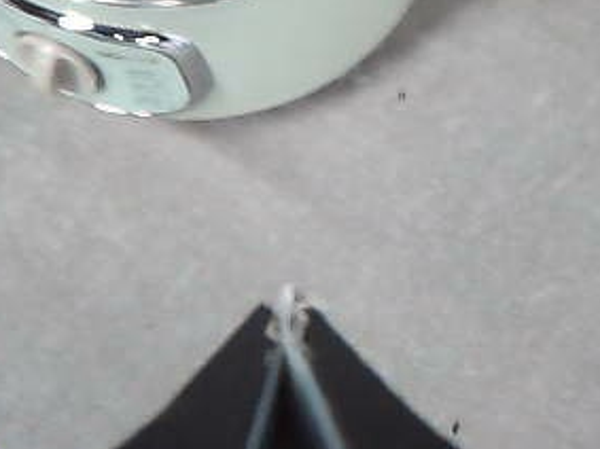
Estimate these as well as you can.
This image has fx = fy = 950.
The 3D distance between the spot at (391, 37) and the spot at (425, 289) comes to 13.4 centimetres.
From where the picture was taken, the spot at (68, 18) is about 37.6 centimetres away.
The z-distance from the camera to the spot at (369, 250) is 46.6 centimetres.
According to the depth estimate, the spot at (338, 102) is 48.7 centimetres from the camera.
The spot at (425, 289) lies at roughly 46.0 centimetres from the camera.
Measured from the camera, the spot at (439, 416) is 44.5 centimetres away.
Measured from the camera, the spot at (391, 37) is 49.5 centimetres away.
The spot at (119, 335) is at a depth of 45.9 centimetres.
